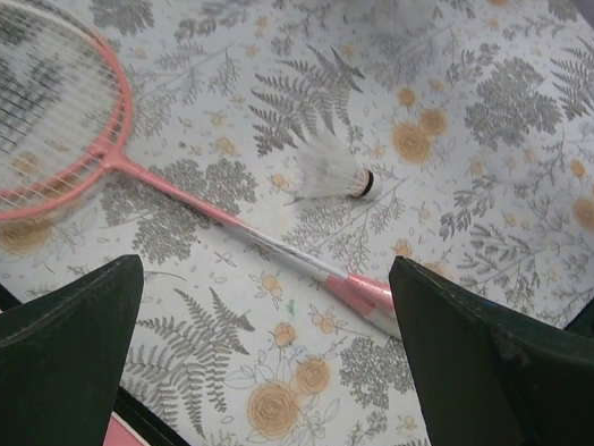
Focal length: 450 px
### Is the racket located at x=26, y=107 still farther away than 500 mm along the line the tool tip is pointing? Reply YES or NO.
NO

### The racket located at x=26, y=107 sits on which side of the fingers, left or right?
The racket located at x=26, y=107 lies to the gripper's left.

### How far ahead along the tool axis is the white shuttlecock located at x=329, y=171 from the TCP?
The forward offset of the white shuttlecock located at x=329, y=171 from the gripper's fingertips along the tool axis is 21.2 cm.

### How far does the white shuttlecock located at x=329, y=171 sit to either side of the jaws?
The side-to-side move that centers the gripper on the white shuttlecock located at x=329, y=171 is 5.4 cm to the right.

